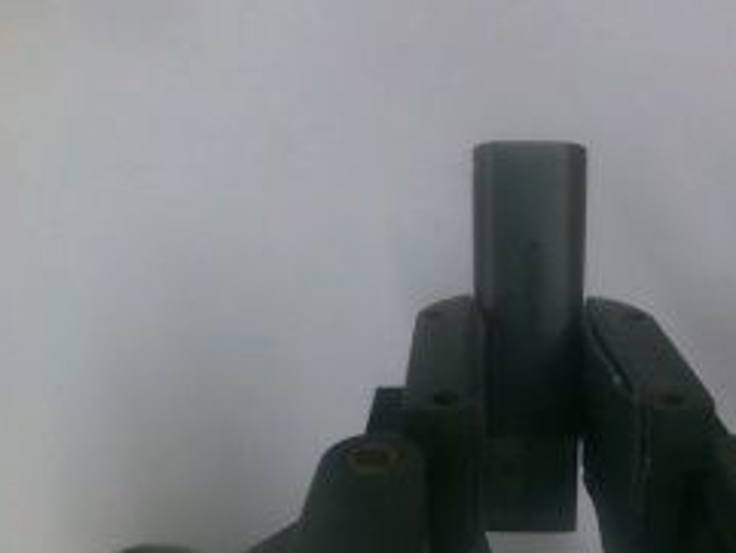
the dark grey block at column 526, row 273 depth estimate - 95 mm
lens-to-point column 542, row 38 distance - 193 mm
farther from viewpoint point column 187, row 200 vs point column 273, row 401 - Point column 187, row 200
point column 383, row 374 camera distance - 164 mm
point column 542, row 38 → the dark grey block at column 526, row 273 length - 123 mm
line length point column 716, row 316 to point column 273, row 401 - 110 mm
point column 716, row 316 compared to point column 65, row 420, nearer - Point column 716, row 316
